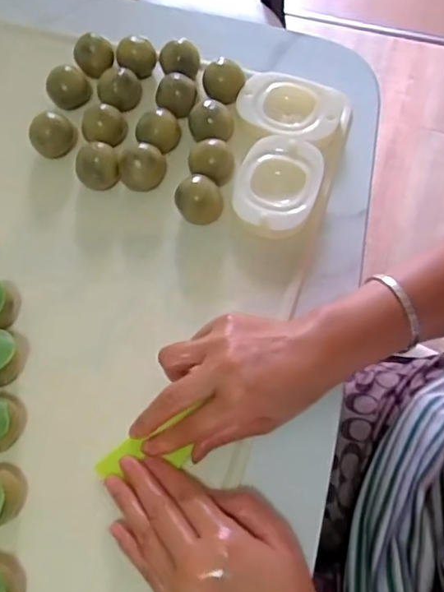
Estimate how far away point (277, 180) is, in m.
0.502
